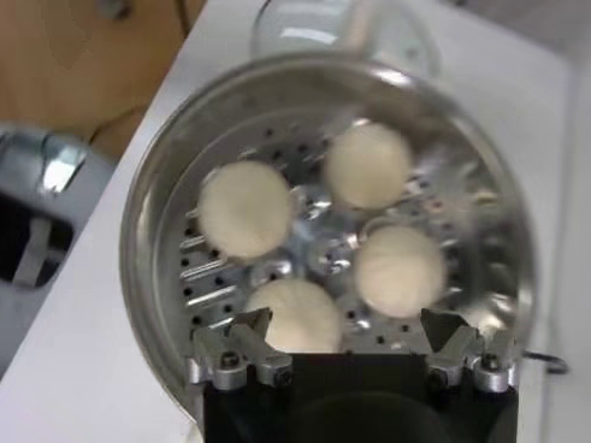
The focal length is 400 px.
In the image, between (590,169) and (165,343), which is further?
(590,169)

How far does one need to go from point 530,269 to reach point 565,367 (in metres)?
0.30

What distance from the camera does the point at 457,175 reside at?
33.2 centimetres

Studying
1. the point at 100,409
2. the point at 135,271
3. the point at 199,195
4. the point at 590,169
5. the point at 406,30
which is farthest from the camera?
the point at 406,30

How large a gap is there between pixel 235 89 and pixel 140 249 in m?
0.14

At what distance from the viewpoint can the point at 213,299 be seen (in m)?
0.32

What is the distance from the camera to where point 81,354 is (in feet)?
1.40

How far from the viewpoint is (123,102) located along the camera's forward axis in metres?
1.35

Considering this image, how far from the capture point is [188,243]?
0.33m

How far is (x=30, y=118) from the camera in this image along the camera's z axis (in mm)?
1294

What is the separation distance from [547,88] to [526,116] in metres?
0.08

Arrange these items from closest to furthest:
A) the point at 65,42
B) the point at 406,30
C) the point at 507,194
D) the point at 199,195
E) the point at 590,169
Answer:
the point at 507,194, the point at 199,195, the point at 590,169, the point at 406,30, the point at 65,42

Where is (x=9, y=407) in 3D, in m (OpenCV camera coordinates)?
(-0.277, 0.181, 0.405)

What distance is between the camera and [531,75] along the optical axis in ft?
2.04

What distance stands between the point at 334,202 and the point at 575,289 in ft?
1.24

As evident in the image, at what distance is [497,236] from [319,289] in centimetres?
14.8

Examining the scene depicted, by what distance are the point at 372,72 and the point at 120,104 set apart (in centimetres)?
123.4

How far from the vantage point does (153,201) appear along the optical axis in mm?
290

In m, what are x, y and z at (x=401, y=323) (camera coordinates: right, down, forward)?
(0.089, 0.085, 0.322)

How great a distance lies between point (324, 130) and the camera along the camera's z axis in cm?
37.6

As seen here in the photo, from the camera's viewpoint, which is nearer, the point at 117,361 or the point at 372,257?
the point at 372,257

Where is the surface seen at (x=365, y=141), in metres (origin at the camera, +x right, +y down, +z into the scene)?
(0.059, -0.067, 0.329)
